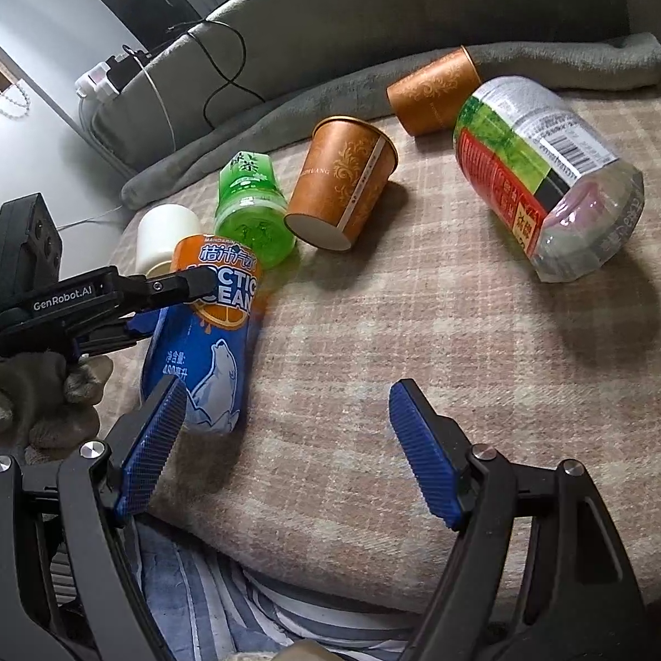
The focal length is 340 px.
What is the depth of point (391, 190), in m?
0.257
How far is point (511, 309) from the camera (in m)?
0.151
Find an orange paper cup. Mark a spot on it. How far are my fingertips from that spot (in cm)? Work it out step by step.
Where the fingertips would meet: pixel (288, 387), depth ≈ 12.9 cm
Orange paper cup: pixel (352, 159), depth ≈ 21.5 cm
Ahead = object depth - fingertip depth = 21.5 - 12.9 = 8.6 cm
Right of the fingertips ≈ 4.3 cm
Down from the fingertips ≈ -12.6 cm
Straight-line distance = √(ahead² + right² + down²) = √(8.6² + 4.3² + (-12.6)²) = 15.8 cm
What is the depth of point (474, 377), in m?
0.146
